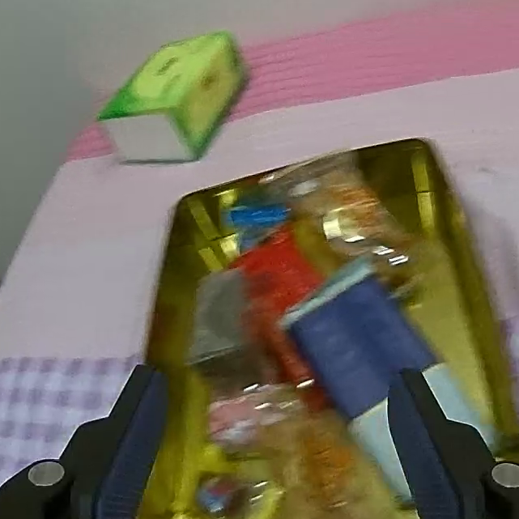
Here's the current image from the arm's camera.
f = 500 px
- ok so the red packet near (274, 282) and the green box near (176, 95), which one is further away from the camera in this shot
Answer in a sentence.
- Of the pair the red packet near (274, 282) and the green box near (176, 95), the one farther out is the green box.
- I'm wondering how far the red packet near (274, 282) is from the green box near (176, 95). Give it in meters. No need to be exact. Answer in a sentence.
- A straight line from the green box near (176, 95) to the red packet near (274, 282) would be 0.21 m long.
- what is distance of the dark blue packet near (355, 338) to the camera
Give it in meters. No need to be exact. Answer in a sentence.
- In camera coordinates, the dark blue packet near (355, 338) has a depth of 0.24 m.
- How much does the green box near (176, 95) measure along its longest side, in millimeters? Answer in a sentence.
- The overall length of the green box near (176, 95) works out to 165 mm.
